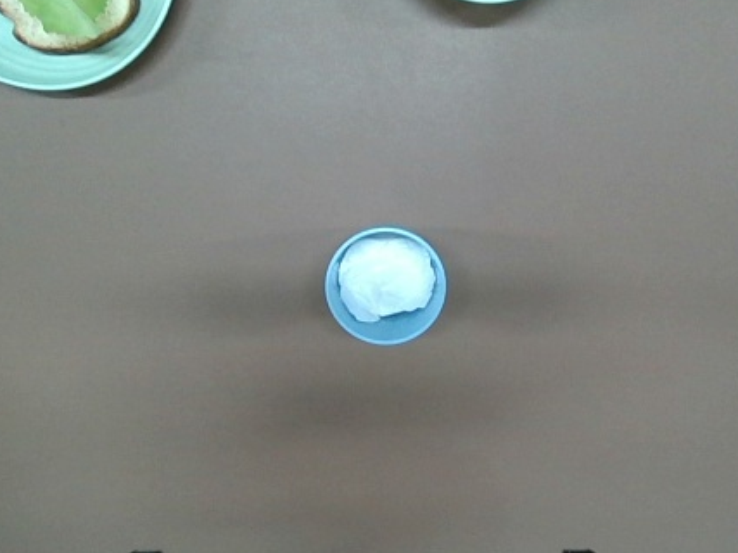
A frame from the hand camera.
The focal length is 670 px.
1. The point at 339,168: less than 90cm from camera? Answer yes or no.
Yes.
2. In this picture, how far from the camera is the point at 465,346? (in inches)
Somewhere near 22.0in.
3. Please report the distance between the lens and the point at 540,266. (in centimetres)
54.3cm.
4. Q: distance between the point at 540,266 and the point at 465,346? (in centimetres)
About 9.0cm.
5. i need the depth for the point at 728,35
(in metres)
It's roughly 0.503m from the lens.
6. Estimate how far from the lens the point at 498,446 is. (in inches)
Close to 22.7in.
